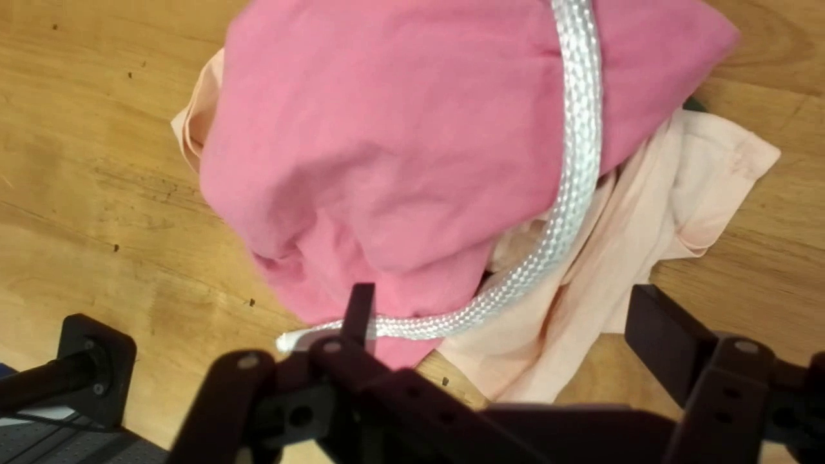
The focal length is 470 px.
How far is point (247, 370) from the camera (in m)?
0.10
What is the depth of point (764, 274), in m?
0.27
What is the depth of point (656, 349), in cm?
14.2
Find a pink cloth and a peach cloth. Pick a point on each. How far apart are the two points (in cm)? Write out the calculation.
Pink cloth: at (382, 149), depth ≈ 19.3 cm
Peach cloth: at (668, 198), depth ≈ 20.5 cm
Gap across the image ≈ 12.5 cm
Depth gap = 20.5 - 19.3 = 1.2 cm
Straight-line distance = √(gap across the image² + depth gap²) = √(12.5² + 1.2²) = 12.6 cm
